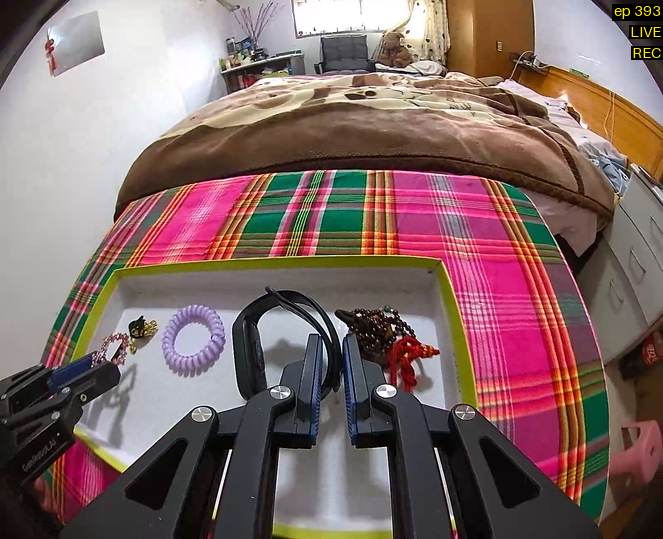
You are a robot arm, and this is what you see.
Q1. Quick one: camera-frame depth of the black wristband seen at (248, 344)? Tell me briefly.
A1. 12.3 cm from the camera.

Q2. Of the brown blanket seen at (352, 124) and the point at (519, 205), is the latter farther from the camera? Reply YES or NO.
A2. NO

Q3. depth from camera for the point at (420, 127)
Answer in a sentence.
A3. It's roughly 53.7 cm from the lens.

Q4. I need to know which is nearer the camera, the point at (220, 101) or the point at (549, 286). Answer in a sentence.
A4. The point at (549, 286) is closer to the camera.

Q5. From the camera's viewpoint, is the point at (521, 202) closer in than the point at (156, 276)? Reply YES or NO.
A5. NO

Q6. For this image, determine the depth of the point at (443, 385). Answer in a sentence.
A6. I'd say 12.7 cm.

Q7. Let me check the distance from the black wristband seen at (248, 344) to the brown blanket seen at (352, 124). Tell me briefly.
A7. Best guess: 61.3 cm.

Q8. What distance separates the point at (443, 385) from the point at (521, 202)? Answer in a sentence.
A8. The distance is about 23.9 cm.

